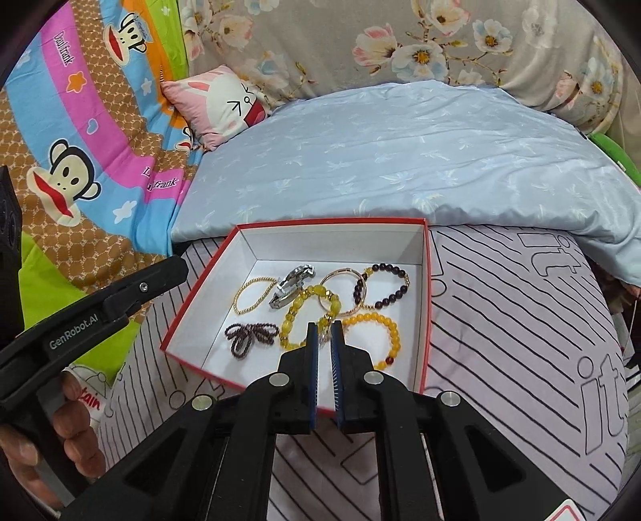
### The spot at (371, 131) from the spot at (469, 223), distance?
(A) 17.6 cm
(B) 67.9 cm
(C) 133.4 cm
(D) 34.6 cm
D

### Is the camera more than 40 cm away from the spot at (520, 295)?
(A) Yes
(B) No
B

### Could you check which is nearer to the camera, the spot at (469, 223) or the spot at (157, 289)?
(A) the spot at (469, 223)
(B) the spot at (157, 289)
B

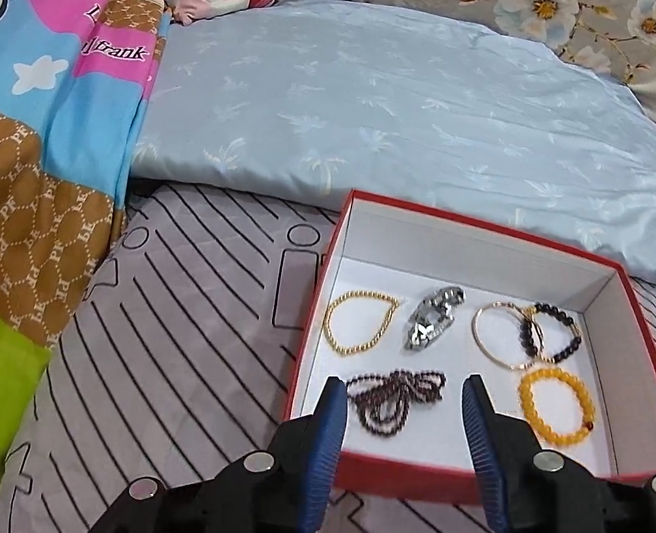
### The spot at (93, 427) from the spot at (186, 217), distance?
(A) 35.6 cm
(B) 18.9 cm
B

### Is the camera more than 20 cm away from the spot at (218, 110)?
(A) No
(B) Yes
B

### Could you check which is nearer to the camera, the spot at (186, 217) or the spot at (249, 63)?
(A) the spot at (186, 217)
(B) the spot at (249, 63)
A

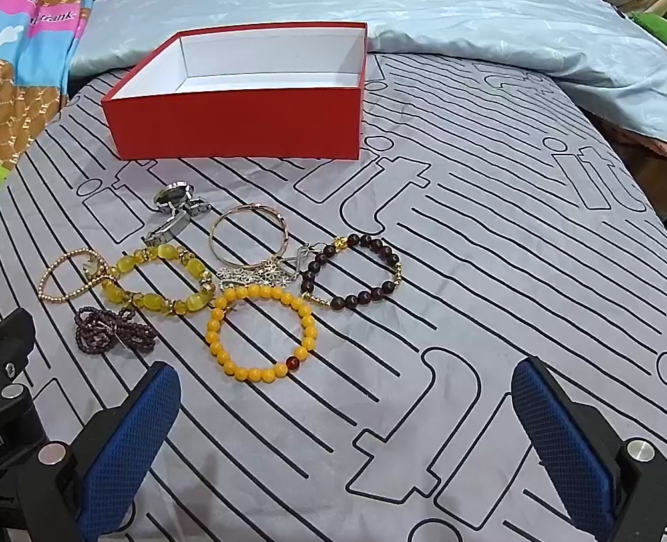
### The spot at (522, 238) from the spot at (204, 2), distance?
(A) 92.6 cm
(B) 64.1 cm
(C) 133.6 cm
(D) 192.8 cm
B

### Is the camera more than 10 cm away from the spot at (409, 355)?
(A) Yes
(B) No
A

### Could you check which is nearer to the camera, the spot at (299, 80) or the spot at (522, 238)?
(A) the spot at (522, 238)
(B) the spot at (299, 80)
A

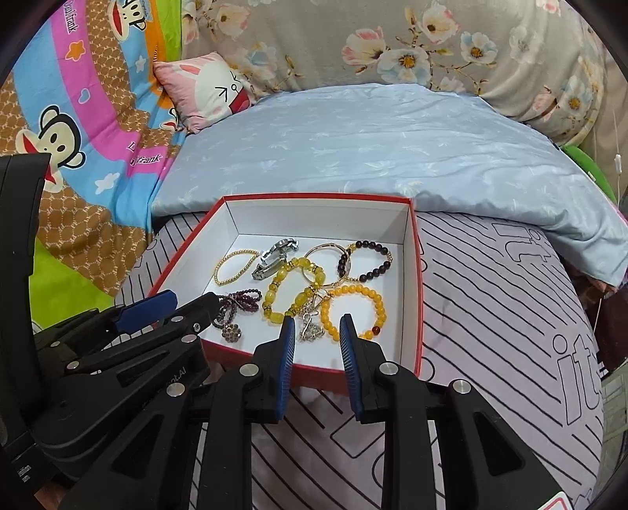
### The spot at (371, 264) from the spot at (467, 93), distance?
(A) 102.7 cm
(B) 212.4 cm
A

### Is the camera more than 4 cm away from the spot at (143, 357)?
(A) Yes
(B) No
A

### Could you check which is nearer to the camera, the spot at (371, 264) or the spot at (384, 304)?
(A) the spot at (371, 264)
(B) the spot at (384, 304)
B

